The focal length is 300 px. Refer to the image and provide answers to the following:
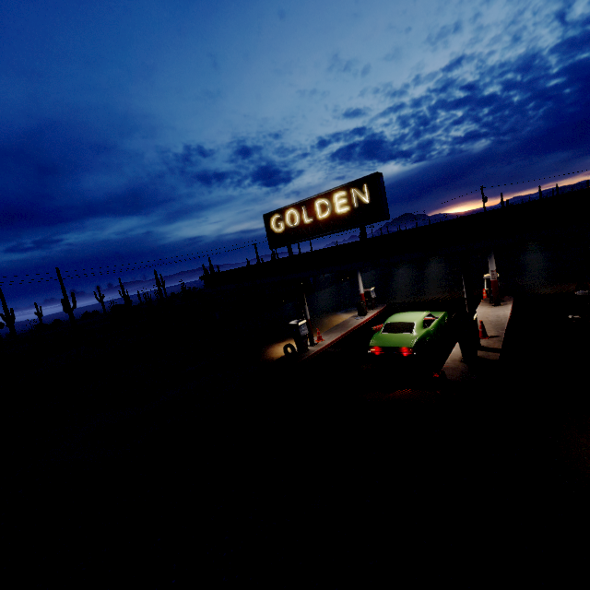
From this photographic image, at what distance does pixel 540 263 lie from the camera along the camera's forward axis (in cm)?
2525

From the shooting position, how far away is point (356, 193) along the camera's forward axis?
10.2 metres

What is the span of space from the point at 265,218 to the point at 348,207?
4.03m

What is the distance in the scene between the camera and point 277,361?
13.8 meters

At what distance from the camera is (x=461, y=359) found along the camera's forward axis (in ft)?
32.4

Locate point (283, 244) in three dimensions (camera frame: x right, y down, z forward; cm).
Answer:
(-49, -215, 1264)

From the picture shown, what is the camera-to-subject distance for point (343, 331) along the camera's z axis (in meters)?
16.6

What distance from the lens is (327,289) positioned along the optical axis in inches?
1383

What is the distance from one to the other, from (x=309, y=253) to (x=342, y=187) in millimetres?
2979

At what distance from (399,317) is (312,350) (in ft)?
14.7

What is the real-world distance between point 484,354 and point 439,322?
2.53 metres

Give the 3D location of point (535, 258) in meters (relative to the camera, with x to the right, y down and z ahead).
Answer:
(22.67, -3.44, 27.84)

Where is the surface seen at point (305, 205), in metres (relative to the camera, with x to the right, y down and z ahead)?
(0.42, -3.53, 11.58)

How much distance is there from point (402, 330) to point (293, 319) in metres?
12.1

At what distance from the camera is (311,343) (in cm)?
1509

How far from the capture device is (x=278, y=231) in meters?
12.7

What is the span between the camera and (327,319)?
20969mm
